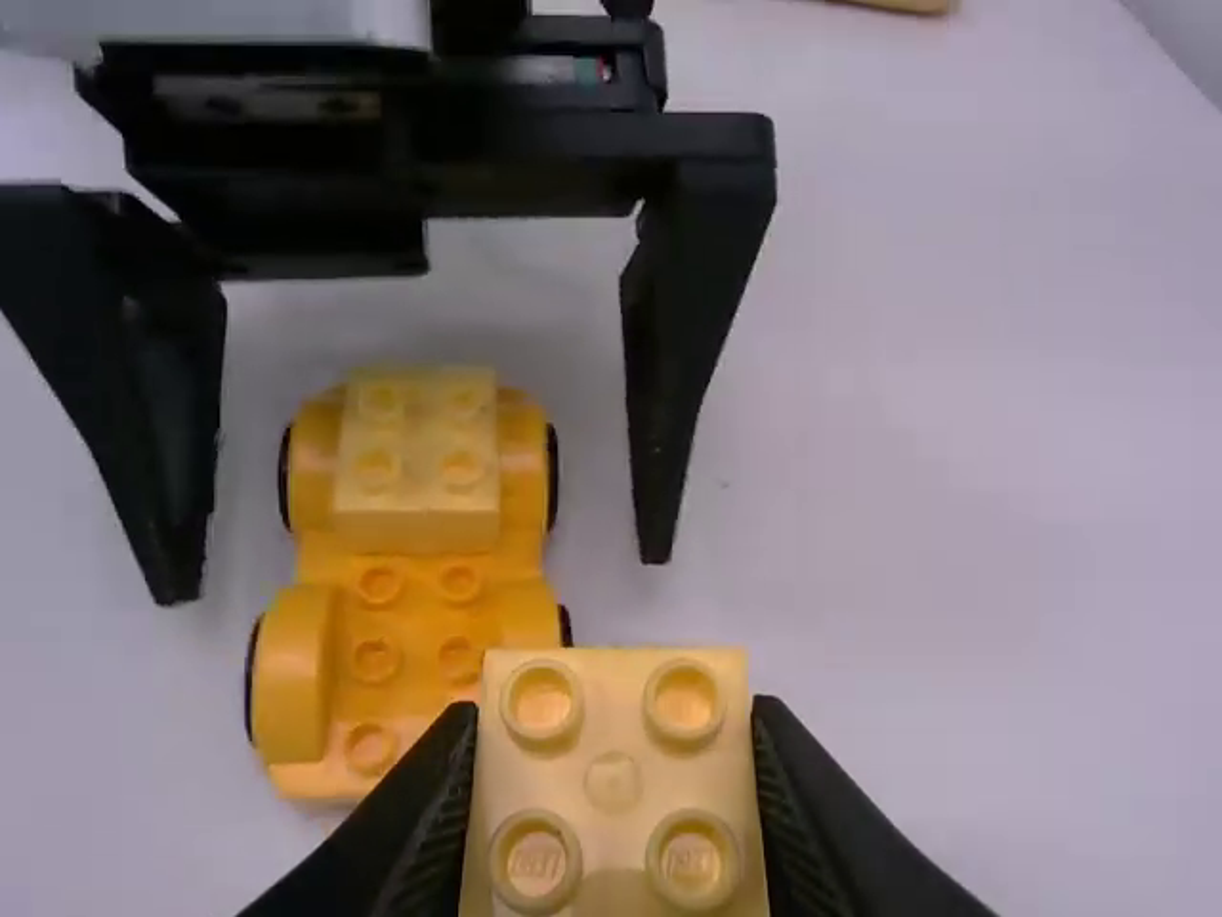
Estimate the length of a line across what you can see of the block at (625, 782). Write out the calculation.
Actual span ≈ 3.1 cm
Endpoints: (476, 782), (753, 782)
Span in pixels = 753 − 476 = 277 px
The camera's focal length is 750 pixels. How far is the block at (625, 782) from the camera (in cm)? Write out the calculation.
Depth = focal length × actual span / span in pixels = 750 × 3.1 / 277 = 8.4 cm
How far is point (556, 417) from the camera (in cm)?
21.4
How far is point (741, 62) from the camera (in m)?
0.35
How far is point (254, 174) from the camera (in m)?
0.14
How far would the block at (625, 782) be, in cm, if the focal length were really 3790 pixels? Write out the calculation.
Depth = focal length × actual span / span in pixels = 3790 × 3.1 / 277 = 42.4 cm
